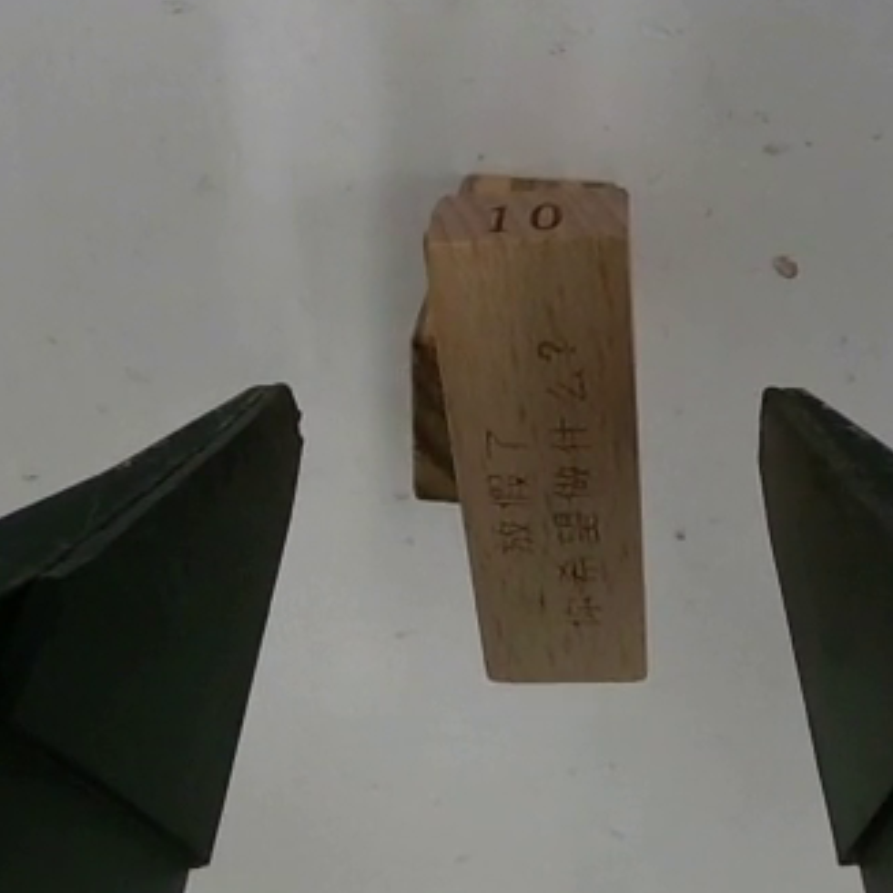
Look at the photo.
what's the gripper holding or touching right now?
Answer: Nothing, the jaws are open
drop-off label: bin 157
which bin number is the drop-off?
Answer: Bin 157
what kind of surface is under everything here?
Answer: A plain whitish-grey surface with small specks and marks.
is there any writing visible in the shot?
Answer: Yes, there are Chinese characters and a number on a wooden block.
